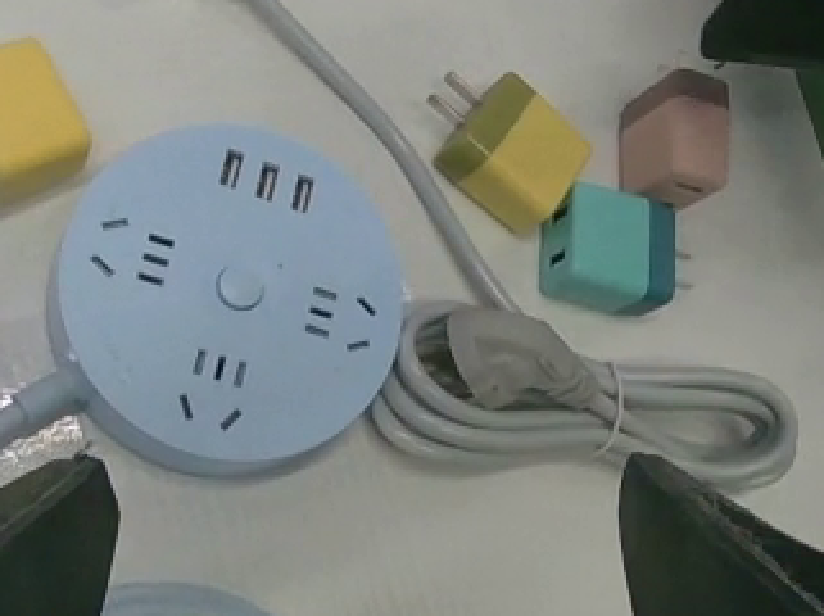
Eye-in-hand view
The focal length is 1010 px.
Operator: Suppose the picture is mirrored top-to-bottom. Is the round blue power strip then to the left or right of the teal plug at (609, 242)?
(A) left
(B) right
Robot: A
Operator: In standard pixel coordinates, does the teal plug have a larger x-coordinate than the round blue power strip?
(A) yes
(B) no
Robot: A
